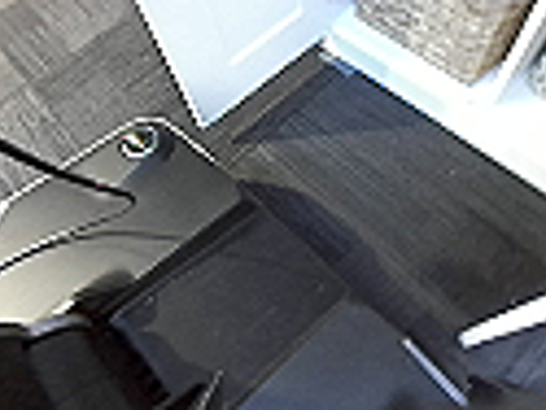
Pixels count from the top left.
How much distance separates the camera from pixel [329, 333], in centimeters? 42.7 centimeters
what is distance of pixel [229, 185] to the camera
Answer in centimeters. 53.3 centimeters
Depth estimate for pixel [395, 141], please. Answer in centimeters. 80.7 centimeters
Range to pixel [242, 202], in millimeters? 526 millimeters
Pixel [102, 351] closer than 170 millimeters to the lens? no
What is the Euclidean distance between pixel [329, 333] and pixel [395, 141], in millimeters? 512 millimeters
